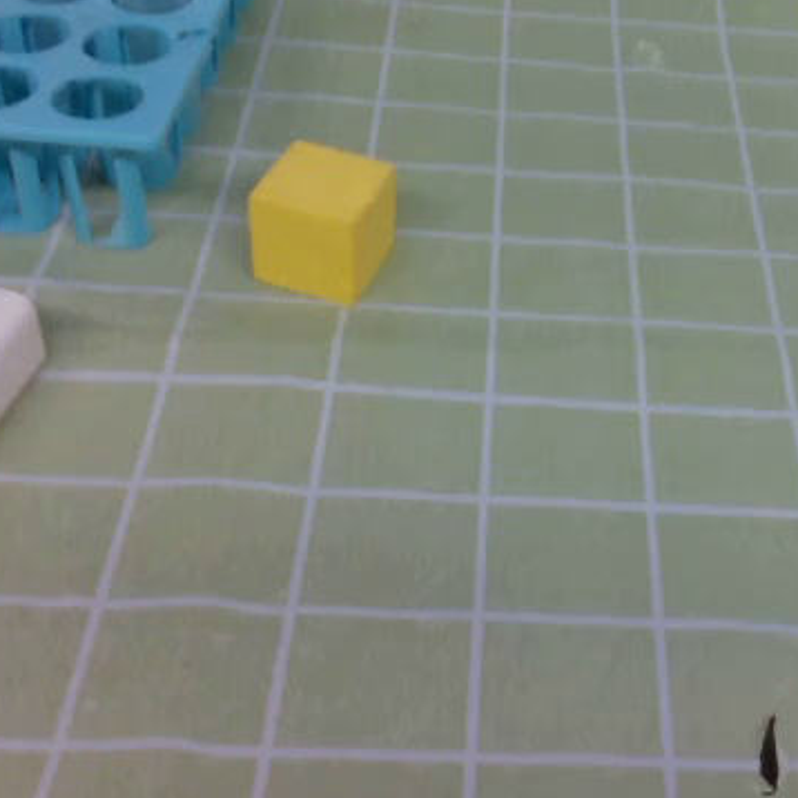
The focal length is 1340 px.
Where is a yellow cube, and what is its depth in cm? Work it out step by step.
Location: (326, 201)
Edge pixels: (302, 293), (339, 150)
Apparent size = sqrt((339 - 302)^2 + (293 - 150)^2) = 148 px
True size ≈ 5.1 cm
Depth = focal length * true size / apparent size = 1340 * 5.1 / 148 = 46.2 cm
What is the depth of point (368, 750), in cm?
33.9
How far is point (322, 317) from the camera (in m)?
0.457
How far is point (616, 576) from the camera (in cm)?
38.9
